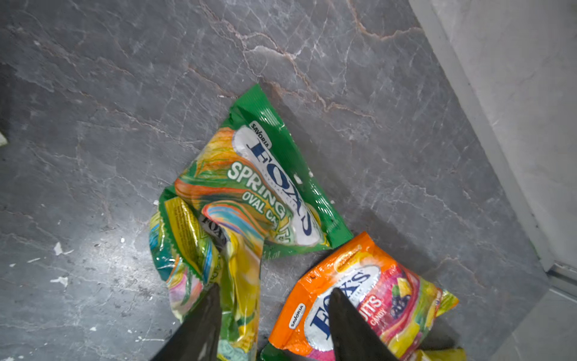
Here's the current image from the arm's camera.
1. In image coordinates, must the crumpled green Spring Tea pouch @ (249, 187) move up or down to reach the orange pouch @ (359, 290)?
Down
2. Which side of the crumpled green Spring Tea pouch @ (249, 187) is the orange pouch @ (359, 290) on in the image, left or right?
Right
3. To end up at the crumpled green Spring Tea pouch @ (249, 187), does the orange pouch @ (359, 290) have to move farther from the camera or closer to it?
Closer
